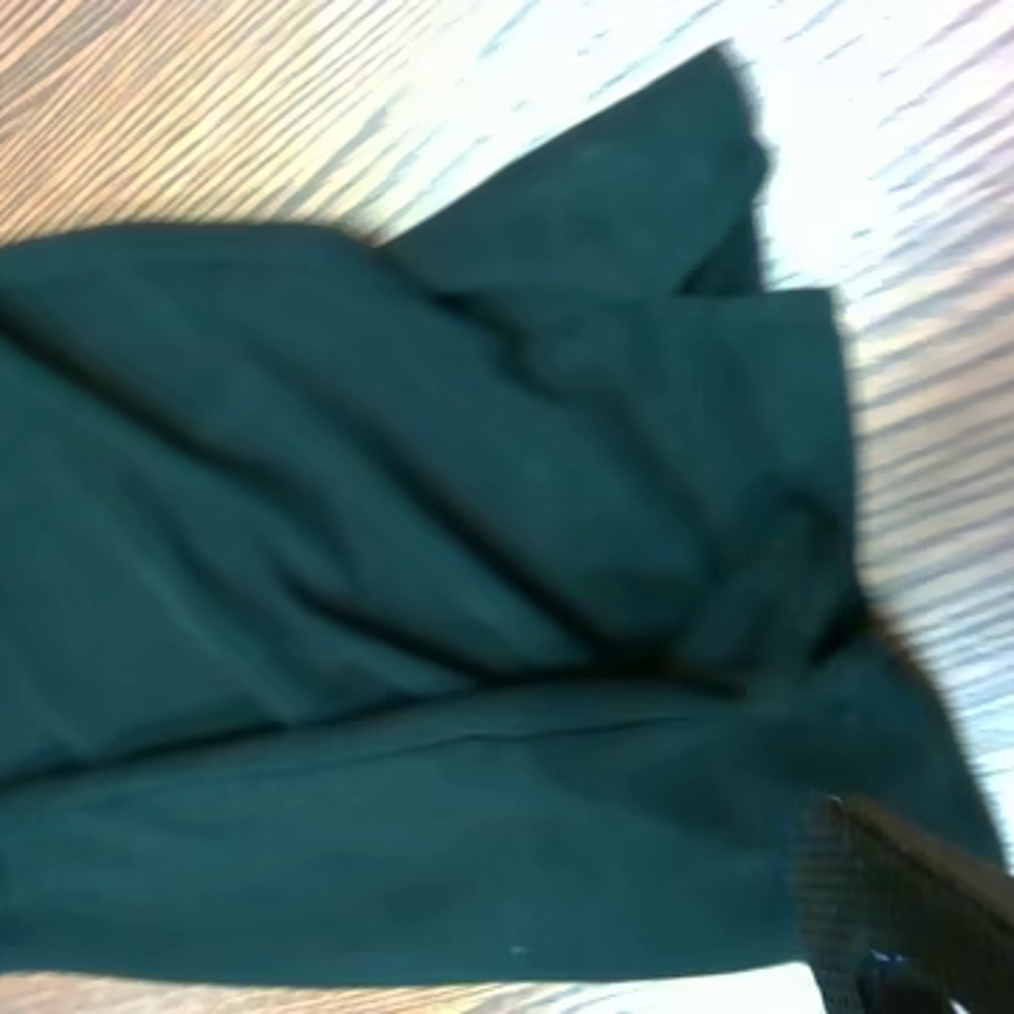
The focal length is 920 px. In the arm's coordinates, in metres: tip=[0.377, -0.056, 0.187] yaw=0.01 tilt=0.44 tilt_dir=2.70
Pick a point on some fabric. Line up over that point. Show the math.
Fabric: at (283, 547)
Spot straight below the gripper: (634, 480)
Gap right in the image ~ -0.115 m
Gap up in the image ~ -0.034 m
Image right, in the arm's axes = (cos(yaw), sin(yaw)) = (cos(0.01), sin(0.01)) = (1.000, 0.010)
Image up, in the arm's axes = (-sin(yaw), cos(yaw)) = (-0.010, 1.000)
Move = gap right * image right + gap up * image up = -0.115 * (1.000, 0.010) + (-0.034) * (-0.010, 1.000) = (-0.115, -0.035) m
Goal = tip + move = (0.377, -0.056) + (-0.115, -0.035) = (0.262, -0.091) m
Length of the move = sqrt((-0.115)**2 + (-0.035)**2) = 0.120 m
Already lined up (within 0.02 m)? 0.120 >= 0.02, so no
